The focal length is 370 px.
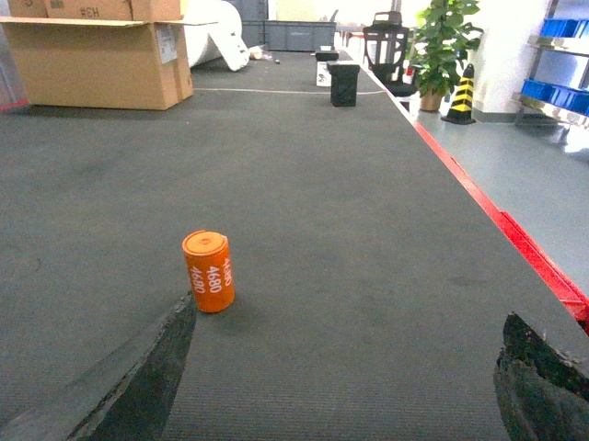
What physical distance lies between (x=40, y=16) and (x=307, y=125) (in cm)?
85.0

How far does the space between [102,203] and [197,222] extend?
0.184 metres

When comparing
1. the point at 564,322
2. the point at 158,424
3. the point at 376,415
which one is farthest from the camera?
the point at 564,322

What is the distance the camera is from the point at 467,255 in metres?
0.511

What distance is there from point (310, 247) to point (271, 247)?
0.054 m

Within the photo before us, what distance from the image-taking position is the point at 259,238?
0.536 metres

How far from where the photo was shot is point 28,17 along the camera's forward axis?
108.8cm

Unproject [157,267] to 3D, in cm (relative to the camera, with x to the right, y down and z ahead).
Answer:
(-18.3, 4.9, 47.1)

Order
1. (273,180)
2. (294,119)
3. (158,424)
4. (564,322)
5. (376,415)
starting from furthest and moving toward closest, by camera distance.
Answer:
(294,119)
(273,180)
(564,322)
(376,415)
(158,424)

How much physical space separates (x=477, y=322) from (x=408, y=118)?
874mm

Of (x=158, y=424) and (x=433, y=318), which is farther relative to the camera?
(x=433, y=318)

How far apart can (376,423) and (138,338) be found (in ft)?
0.934

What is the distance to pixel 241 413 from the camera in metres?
0.313

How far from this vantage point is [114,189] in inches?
26.31

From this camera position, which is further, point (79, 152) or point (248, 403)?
point (79, 152)

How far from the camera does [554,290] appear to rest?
0.455m

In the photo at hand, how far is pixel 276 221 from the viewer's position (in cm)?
57.9

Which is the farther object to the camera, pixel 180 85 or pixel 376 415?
pixel 180 85

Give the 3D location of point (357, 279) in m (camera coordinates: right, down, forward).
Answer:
(0.070, 0.063, 0.460)

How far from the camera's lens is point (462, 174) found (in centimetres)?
76.8

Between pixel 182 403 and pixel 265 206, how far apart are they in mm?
365

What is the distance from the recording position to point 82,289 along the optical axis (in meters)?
0.432

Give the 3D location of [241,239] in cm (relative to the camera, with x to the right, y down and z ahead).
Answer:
(-8.5, 1.5, 53.2)
